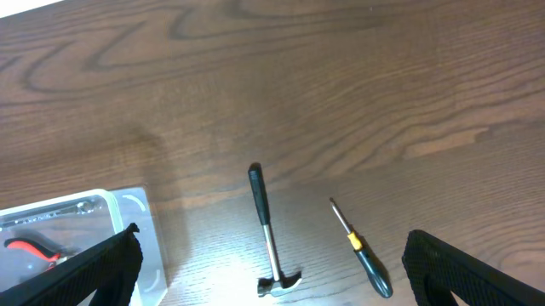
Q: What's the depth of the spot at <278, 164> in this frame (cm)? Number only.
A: 39.8
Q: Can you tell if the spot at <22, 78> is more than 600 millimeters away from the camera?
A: No
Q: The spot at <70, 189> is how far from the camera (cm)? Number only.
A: 41.9
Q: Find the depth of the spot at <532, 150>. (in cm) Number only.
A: 37.5
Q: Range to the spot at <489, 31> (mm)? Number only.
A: 377
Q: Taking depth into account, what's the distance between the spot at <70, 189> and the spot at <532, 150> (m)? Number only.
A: 0.670
